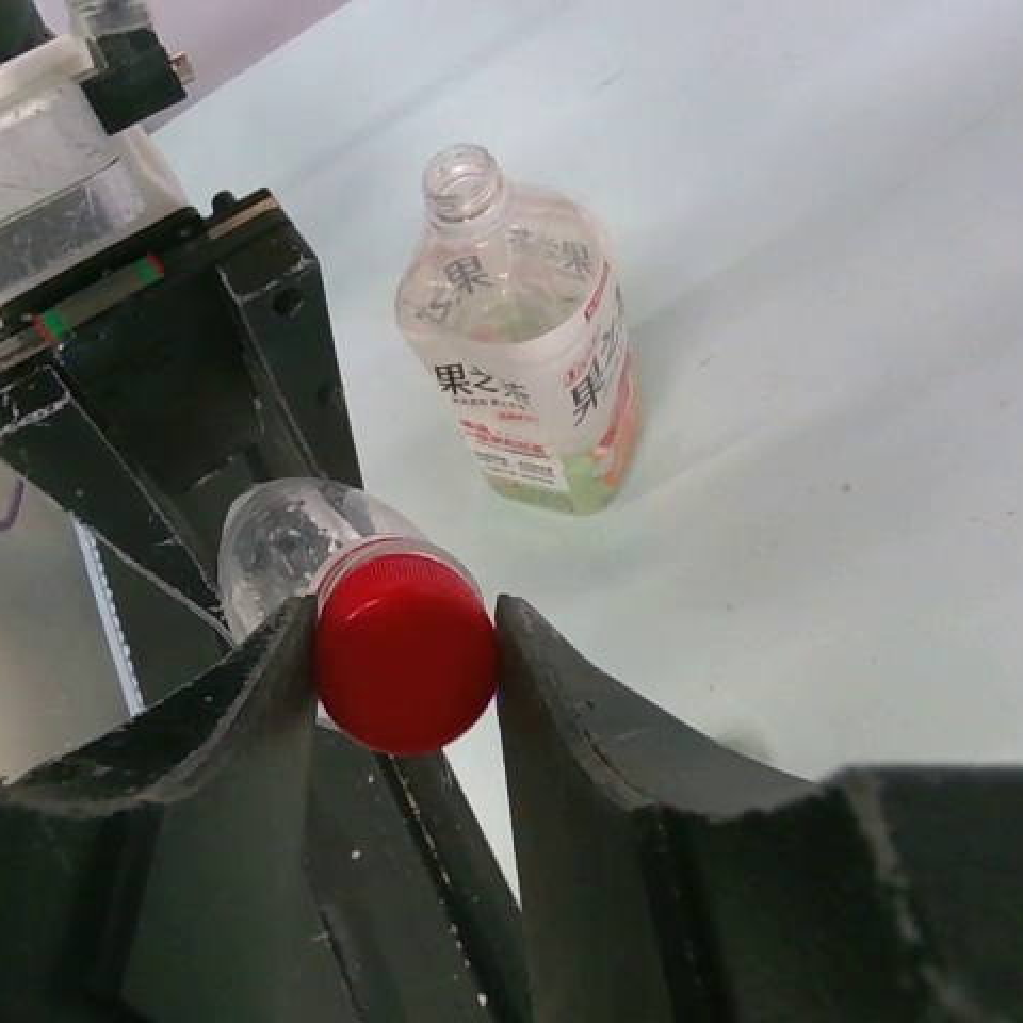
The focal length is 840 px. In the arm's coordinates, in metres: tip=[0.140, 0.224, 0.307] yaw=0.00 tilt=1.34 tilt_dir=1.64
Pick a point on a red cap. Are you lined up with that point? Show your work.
Red cap: pixel (406, 655)
Where the gripper would land if it went straight down: (405, 610)
Offset right in the image ~ 0.003 m
Offset up in the image ~ -0.012 m
Image right, in the arm's axes = (cos(yaw), sin(yaw)) = (cos(0.00), sin(0.00)) = (1.000, 0.000)
Image up, in the arm's axes = (-sin(yaw), cos(yaw)) = (0.000, 1.000)
Move = offset right * image right + offset up * image up = 0.003 * (1.000, 0.000) + (-0.012) * (0.000, 1.000) = (0.003, -0.012) m
New position = tip + move = (0.140, 0.224) + (0.003, -0.012) = (0.143, 0.212) m
Length of the move = sqrt(0.003**2 + (-0.012)**2) = 0.012 m
Lined up (within 0.02 m)? 0.012 < 0.02, so yes
